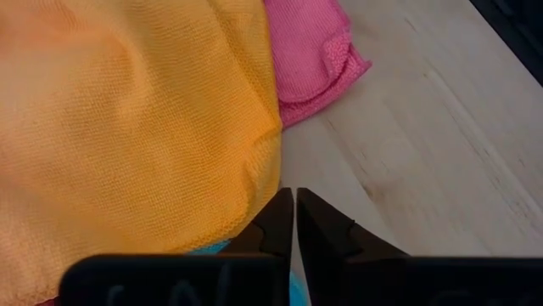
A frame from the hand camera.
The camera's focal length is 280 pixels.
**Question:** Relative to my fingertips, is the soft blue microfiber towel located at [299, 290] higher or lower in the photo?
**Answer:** Lower

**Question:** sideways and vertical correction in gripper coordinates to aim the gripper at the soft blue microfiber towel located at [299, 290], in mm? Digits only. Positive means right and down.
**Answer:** 5, 79

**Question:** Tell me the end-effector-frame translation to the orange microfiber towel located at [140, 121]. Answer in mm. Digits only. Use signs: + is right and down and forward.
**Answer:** -76, -25, 36

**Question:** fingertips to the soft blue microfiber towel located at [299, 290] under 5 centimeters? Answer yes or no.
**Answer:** No

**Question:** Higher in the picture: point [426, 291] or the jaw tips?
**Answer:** The jaw tips

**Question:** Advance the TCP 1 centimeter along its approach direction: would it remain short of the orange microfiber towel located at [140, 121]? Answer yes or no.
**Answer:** Yes

